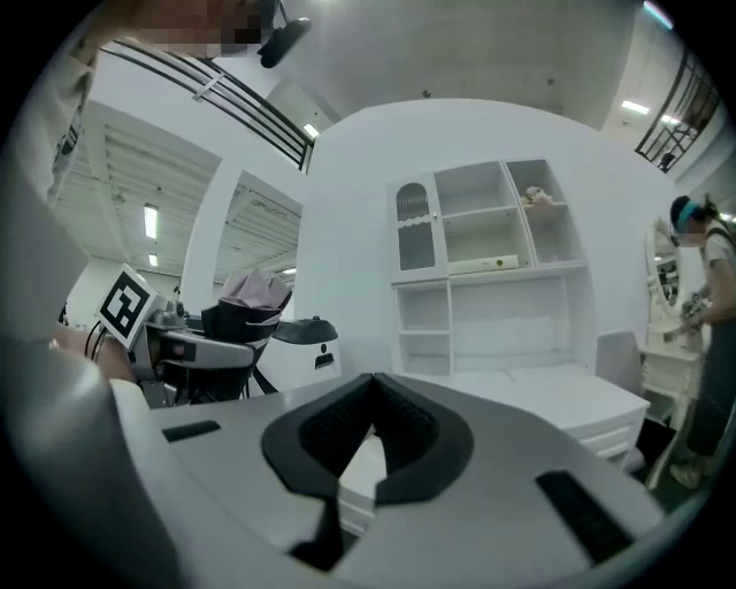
estimated 3D distance, the surface at x=354, y=232 to the surface at x=365, y=326: 0.76 meters.
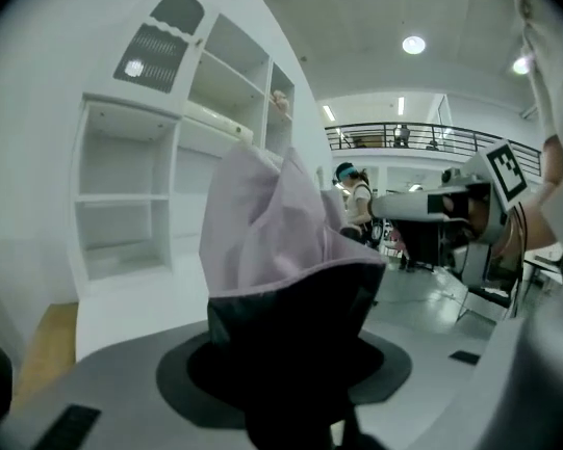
estimated 3D distance, the surface at x=402, y=215 to the surface at x=278, y=122: 1.01 meters.
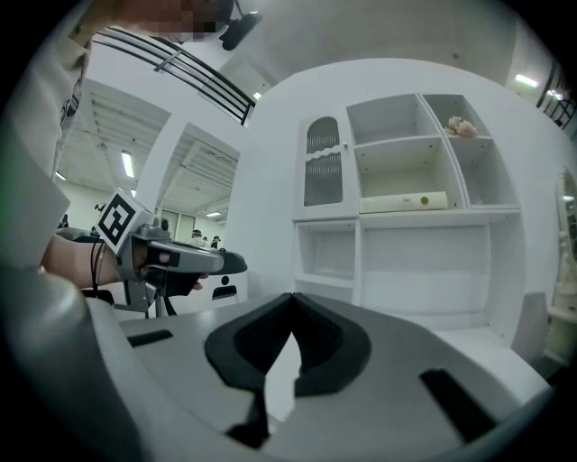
estimated 3D distance, the surface at x=230, y=234 to the surface at x=246, y=283: 0.76 meters.
